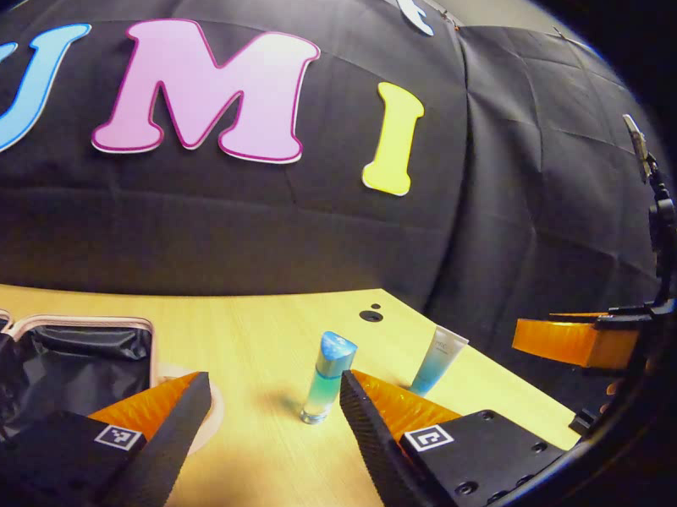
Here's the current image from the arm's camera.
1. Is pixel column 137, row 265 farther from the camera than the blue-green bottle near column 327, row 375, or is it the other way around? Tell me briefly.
Pixel column 137, row 265.
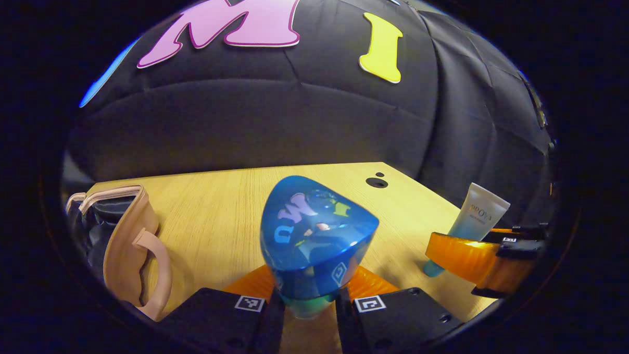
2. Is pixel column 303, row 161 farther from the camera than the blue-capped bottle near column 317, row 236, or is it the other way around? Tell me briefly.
Pixel column 303, row 161.
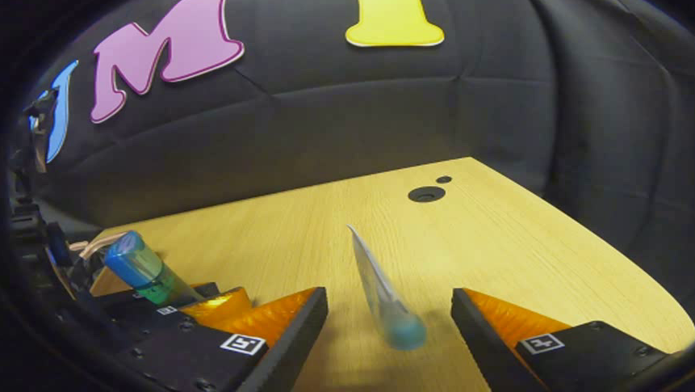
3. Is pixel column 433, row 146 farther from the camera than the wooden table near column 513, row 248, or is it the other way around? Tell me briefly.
Pixel column 433, row 146.
